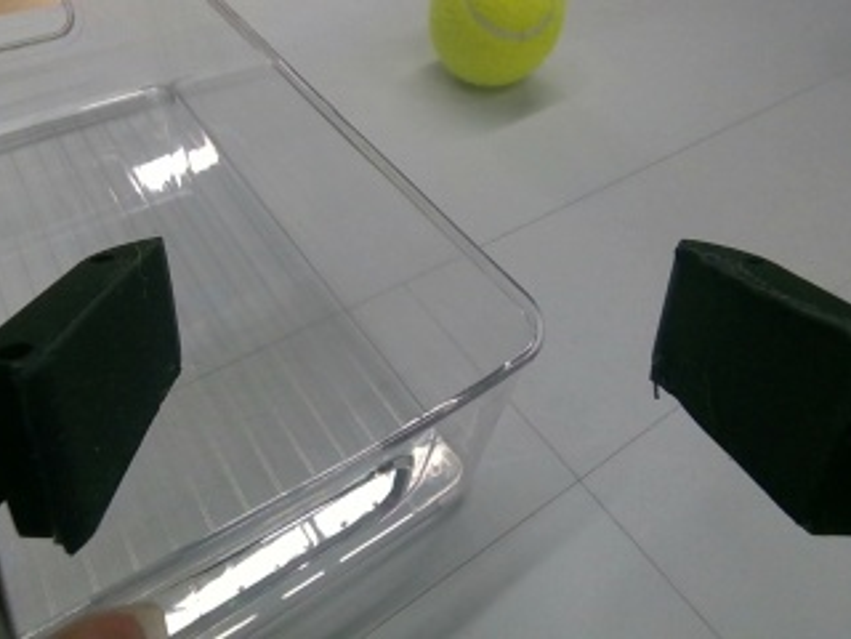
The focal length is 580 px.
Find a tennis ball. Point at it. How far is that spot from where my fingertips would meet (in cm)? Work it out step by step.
Where the fingertips would meet: at (405, 294), depth ≈ 10.8 cm
Tennis ball: at (495, 35), depth ≈ 26.5 cm
Forward = object depth - fingertip depth = 26.5 - 10.8 = 15.7 cm
Right of the fingertips ≈ 4.8 cm
Down from the fingertips ≈ -12.6 cm
Total distance = sqrt(forward^2 + right^2 + down^2) = sqrt(15.7^2 + 4.8^2 + (-12.6)^2) = 20.7 cm
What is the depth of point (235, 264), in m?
0.217
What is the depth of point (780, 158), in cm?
27.9
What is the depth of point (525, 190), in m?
0.255
